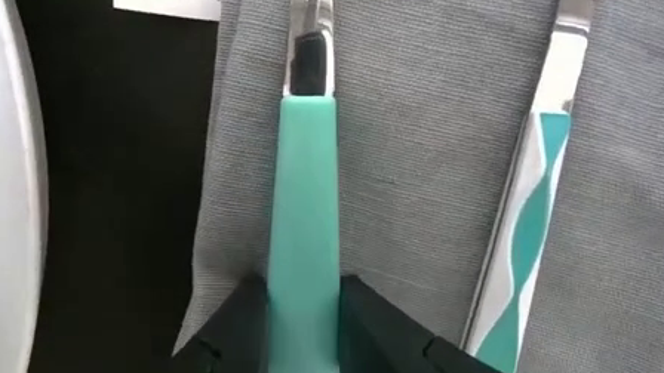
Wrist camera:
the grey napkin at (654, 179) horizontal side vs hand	Right
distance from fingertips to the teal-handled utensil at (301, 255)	19 mm
